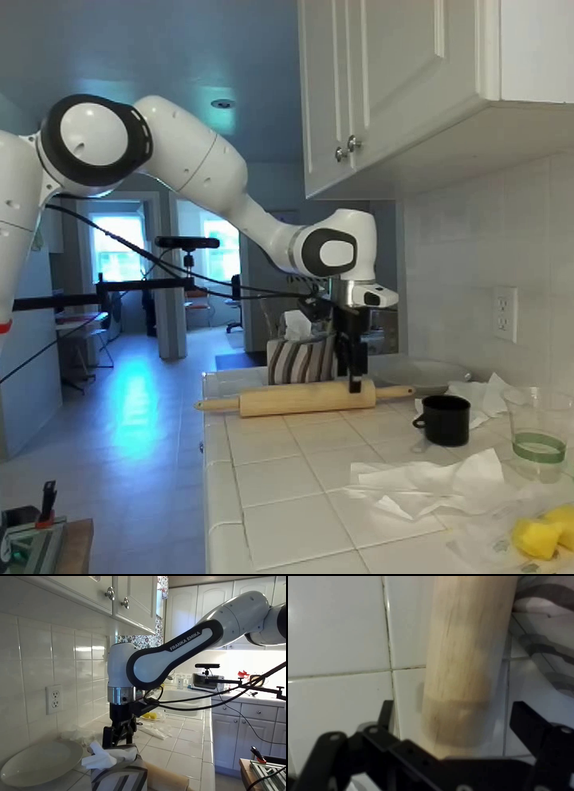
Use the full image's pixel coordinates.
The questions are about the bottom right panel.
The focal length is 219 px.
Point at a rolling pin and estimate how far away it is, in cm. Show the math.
Pixel: (463, 650)
Opposite edges: (426, 660), (499, 669)
Apparent size = √((499 - 426)² + (669 - 660)²) = 74 px
True size ≈ 5.4 cm
Depth = focal length × true size / apparent size = 219 × 5.4 / 74 = 16.0 cm
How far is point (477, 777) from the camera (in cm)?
8.4
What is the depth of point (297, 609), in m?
0.184
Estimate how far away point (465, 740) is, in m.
0.170
